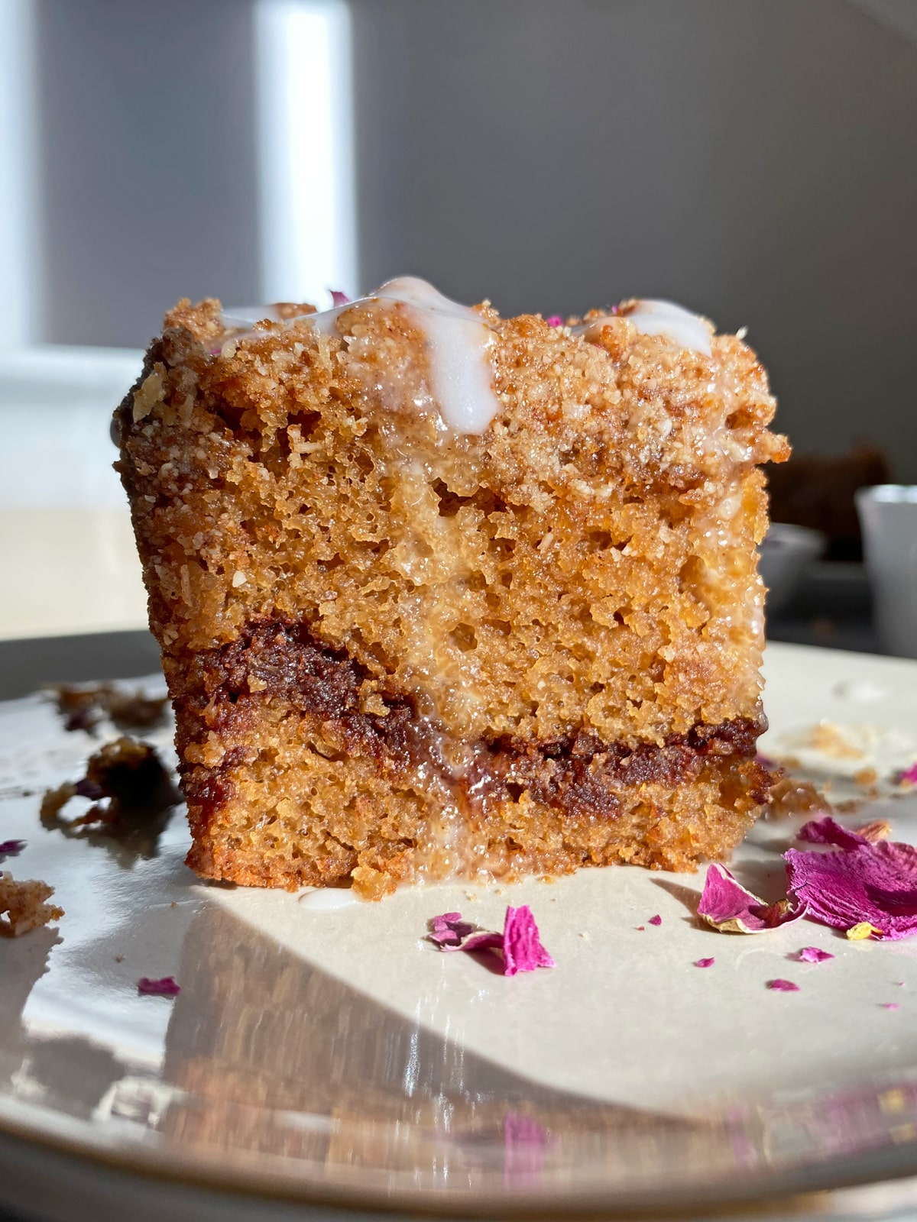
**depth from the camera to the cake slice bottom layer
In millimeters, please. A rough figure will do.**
174

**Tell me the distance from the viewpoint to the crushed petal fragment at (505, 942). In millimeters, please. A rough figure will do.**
156

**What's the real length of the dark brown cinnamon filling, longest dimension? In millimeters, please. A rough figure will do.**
61

